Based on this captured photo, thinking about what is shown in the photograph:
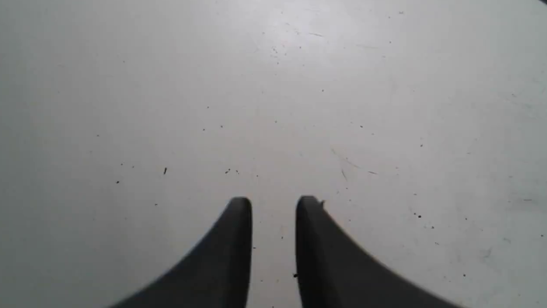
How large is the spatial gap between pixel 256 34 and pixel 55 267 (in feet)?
0.615

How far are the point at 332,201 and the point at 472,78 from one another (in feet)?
0.409

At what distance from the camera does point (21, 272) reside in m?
0.236

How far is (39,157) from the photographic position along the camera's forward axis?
23.9 centimetres

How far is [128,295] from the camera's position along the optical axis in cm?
24.1

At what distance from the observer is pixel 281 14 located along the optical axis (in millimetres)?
253

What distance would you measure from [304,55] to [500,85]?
0.133m

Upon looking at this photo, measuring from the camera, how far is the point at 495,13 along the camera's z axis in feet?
0.868

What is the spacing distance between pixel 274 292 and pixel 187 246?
0.061m

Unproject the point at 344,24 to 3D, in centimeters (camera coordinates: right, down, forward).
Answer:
(4.7, -8.6, 25.6)

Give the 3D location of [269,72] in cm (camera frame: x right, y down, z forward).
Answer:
(-0.2, -5.3, 25.1)

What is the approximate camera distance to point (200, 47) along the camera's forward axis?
24.8 centimetres

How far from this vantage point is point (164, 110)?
0.245 metres

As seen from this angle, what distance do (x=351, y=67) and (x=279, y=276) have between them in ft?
0.461

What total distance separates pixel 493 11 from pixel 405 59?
71 mm

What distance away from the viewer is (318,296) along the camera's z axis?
3.38 inches

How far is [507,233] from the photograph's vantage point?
26.1 cm

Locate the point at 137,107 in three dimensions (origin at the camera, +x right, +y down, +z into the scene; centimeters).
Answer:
(-8.5, -2.9, 24.4)
